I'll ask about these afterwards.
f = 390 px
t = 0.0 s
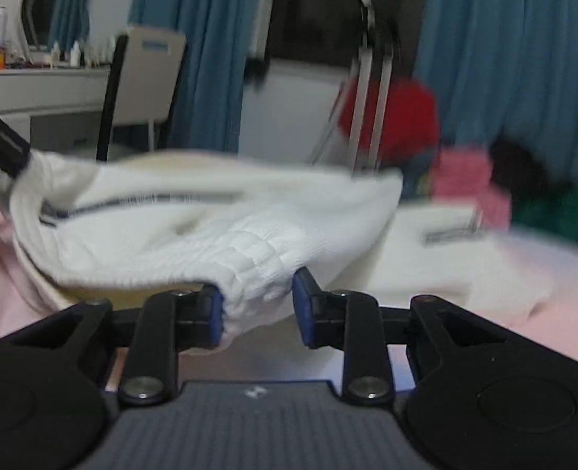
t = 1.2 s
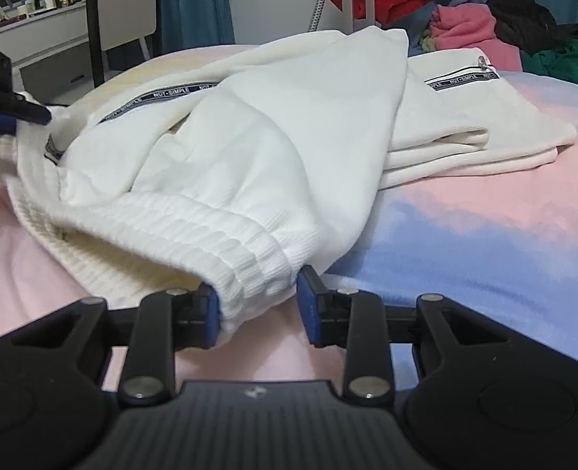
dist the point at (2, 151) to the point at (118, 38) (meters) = 1.28
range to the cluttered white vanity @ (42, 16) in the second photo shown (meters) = 1.03
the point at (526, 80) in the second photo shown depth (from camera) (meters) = 0.45
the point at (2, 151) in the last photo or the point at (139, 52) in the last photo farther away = point at (139, 52) in the last photo
